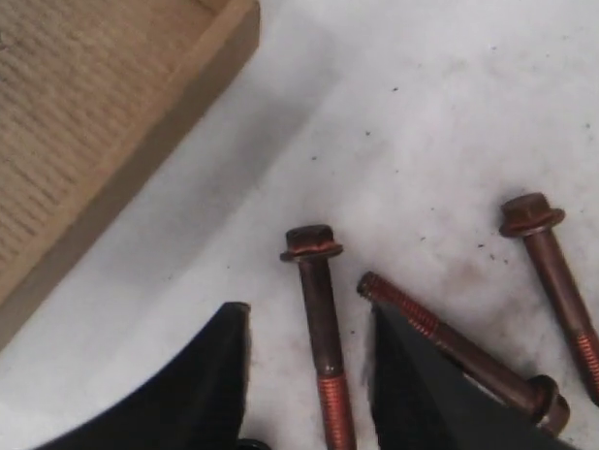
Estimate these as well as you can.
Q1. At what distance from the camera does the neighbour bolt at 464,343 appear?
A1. Estimated at 155 millimeters.

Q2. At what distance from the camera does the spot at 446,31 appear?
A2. Estimated at 162 millimeters.

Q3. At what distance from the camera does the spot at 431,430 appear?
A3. Estimated at 75 millimeters.

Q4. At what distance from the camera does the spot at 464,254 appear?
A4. Estimated at 162 millimeters.

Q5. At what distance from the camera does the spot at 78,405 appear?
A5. Estimated at 158 millimeters.

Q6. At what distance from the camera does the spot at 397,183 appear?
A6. Estimated at 161 millimeters.

